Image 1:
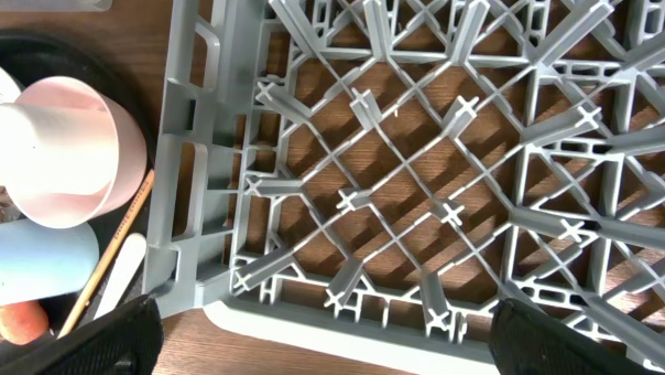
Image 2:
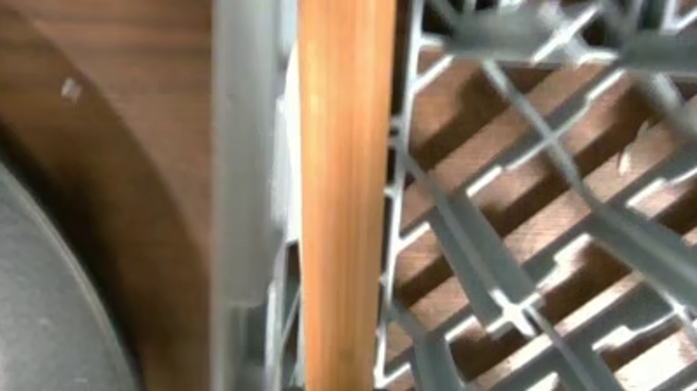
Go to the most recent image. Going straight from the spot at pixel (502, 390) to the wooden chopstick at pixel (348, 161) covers 184 millimetres.
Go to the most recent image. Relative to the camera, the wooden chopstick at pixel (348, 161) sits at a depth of 64 millimetres.
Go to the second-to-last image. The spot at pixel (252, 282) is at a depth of 204 millimetres.
